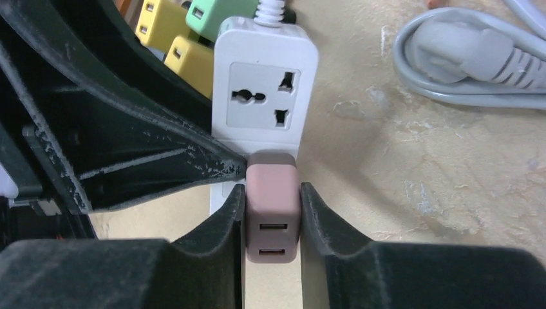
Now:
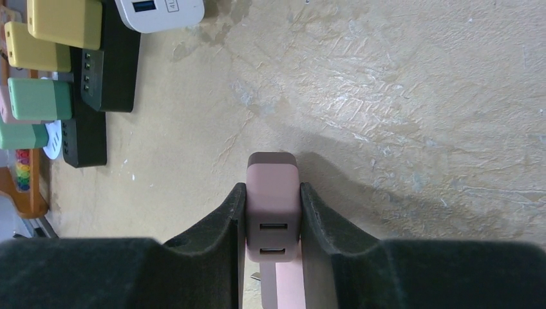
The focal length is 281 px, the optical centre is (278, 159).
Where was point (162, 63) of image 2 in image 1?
[314, 107]
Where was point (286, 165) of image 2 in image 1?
moved
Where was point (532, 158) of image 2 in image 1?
out of view
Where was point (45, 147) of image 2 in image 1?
hidden
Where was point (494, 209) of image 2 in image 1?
out of view
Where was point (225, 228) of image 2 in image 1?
on the gripper
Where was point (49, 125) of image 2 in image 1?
hidden
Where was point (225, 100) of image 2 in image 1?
[393, 193]
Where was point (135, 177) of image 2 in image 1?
hidden
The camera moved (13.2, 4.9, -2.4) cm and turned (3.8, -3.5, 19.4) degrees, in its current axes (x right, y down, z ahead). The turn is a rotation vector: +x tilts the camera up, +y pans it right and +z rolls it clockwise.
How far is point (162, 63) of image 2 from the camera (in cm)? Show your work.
In image 1: (314, 107)
Lens distortion: small
With the camera's turn undone = (314, 107) rotated by (-3.8, 3.5, -19.4) degrees = (315, 114)
Disparity in x = 315 − 162 = 153 px
Pixels from centre = 315 − 278 = 37 px
Depth = (focal length × move right − pixels from centre × move ahead) / disparity = (281 × 13.2 − 37 × (-2.4)) / 153 = (3709.2 − (-88.8)) / 153 = 3798 / 153 = 24.8 cm
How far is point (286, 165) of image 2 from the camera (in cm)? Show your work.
In image 1: it moved, so can't triangulate
Depth by eye ≈ 14.1 cm
